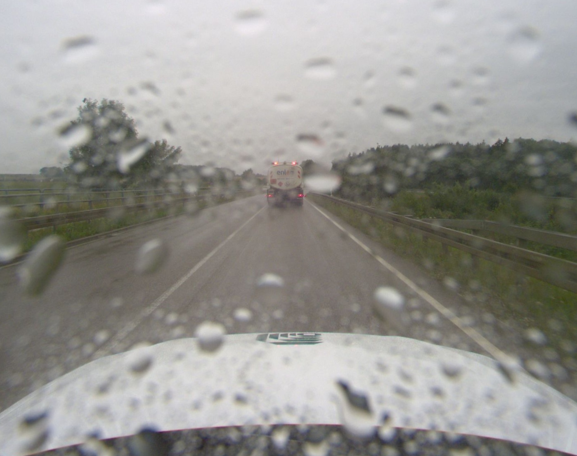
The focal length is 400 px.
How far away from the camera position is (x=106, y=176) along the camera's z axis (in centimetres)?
2714

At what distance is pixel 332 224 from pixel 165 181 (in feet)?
90.0

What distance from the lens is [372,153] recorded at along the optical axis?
32.1 meters

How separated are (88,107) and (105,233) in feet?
56.0

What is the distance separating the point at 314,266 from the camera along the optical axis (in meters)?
7.46

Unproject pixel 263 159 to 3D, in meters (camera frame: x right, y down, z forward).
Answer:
(-1.64, -4.47, 26.12)

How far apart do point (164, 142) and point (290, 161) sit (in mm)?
16757

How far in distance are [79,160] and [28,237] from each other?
1706cm

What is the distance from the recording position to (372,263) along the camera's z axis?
7.67 meters

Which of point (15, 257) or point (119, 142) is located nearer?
point (15, 257)

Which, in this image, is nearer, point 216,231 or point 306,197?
point 216,231

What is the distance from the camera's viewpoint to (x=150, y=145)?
3638 cm

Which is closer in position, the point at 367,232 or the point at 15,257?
the point at 15,257

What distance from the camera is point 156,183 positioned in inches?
1461

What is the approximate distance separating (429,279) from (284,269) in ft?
7.92

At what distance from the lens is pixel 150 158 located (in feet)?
121

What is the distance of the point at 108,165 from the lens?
26.8 meters

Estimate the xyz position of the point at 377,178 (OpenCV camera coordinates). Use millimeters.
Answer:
(7482, -4108, 33269)

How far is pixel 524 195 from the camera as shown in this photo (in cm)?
1851

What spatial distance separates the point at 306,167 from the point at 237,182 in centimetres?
467

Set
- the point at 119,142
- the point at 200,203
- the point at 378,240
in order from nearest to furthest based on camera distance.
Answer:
1. the point at 378,240
2. the point at 119,142
3. the point at 200,203

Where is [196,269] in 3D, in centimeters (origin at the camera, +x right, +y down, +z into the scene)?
(-166, 72, 735)

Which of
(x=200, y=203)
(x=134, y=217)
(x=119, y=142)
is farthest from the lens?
(x=200, y=203)
